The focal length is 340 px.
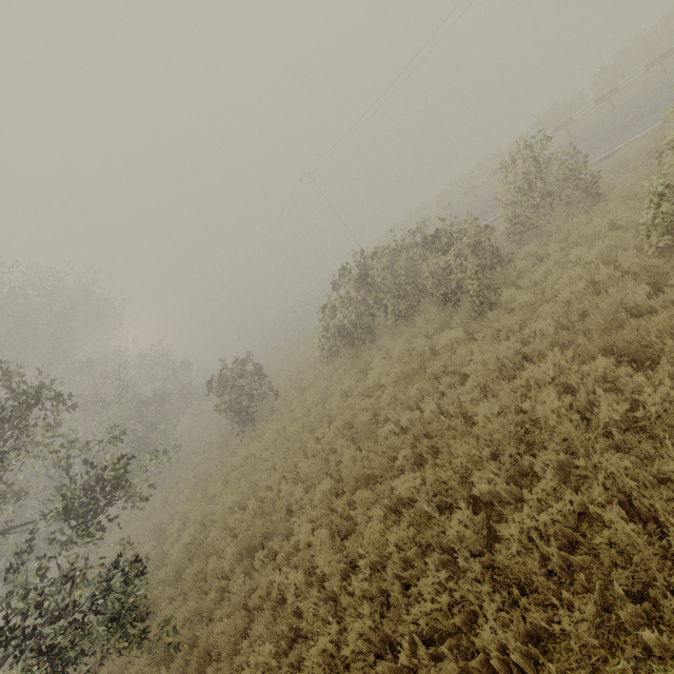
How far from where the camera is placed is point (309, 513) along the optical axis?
309 inches

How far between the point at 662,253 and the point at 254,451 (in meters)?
13.4

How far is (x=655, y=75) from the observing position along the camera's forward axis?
17312 millimetres

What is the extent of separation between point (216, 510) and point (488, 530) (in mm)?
10262

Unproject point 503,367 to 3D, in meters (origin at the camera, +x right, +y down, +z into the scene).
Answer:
(3.59, 0.65, 7.25)

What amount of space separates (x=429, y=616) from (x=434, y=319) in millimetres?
8880

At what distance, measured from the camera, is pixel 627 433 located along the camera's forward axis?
15.1 ft

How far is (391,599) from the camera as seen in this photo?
484 centimetres

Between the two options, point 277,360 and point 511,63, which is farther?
point 511,63

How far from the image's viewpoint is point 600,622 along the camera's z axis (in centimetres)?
339

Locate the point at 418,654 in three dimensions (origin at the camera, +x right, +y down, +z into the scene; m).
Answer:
(0.98, 3.83, 4.07)

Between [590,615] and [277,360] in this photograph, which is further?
[277,360]

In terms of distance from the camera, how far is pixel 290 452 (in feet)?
35.7

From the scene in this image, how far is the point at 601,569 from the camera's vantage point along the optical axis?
3.79 m

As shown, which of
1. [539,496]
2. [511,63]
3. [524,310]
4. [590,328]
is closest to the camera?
[539,496]

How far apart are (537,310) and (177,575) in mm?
12439

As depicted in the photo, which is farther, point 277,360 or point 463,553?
point 277,360

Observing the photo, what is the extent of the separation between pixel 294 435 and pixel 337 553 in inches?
265

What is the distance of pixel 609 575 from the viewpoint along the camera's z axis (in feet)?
12.2

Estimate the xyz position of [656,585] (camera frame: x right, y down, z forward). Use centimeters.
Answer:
(316, 245, 333)

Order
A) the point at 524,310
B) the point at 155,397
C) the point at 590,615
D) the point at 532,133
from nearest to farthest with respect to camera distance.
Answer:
1. the point at 590,615
2. the point at 524,310
3. the point at 155,397
4. the point at 532,133
